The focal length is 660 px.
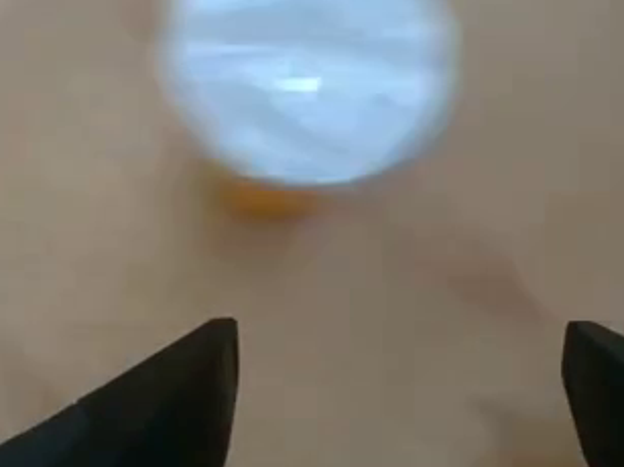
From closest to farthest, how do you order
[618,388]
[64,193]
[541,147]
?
[618,388], [64,193], [541,147]

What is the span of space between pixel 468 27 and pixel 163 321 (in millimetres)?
111

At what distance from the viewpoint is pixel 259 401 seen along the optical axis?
0.523 feet

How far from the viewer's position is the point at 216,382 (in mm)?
88

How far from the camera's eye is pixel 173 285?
0.158 metres

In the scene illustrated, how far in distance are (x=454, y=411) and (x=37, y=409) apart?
10.0 cm

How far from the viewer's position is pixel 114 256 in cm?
15.6

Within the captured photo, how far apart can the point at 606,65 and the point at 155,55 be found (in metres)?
0.124

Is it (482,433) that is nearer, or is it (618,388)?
(618,388)

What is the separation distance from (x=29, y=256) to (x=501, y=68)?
129mm

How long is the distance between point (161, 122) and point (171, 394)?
99mm

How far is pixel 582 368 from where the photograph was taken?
0.097 m

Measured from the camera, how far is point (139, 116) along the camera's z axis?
0.160 m

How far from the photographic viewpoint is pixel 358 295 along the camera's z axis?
6.51 inches

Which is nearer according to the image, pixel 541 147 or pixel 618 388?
pixel 618 388

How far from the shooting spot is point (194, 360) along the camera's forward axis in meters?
0.084

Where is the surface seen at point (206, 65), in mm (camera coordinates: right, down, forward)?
(-16, -25, 98)

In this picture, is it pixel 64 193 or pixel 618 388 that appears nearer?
pixel 618 388

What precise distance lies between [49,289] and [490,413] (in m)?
0.113

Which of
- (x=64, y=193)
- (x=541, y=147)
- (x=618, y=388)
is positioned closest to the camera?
(x=618, y=388)

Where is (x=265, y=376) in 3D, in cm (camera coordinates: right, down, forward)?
(-1.1, 3.5, 16.0)

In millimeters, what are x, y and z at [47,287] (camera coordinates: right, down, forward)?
(-60, 12, 153)

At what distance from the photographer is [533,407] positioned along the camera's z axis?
0.171m
